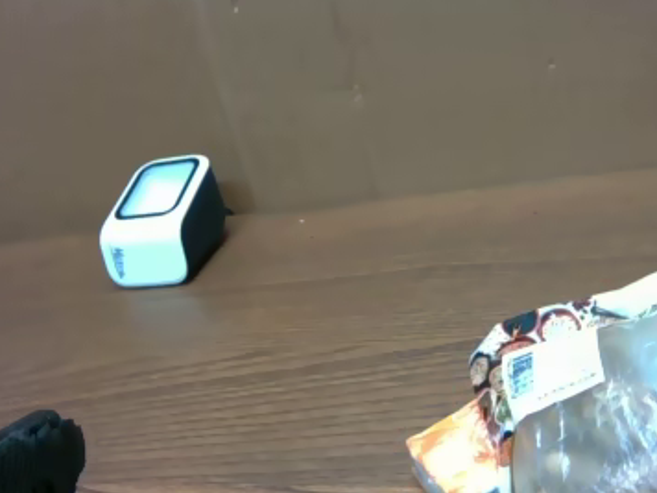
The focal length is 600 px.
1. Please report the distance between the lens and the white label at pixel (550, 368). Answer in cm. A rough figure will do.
About 27 cm.
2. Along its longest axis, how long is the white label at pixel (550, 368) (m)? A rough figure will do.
About 0.05 m.
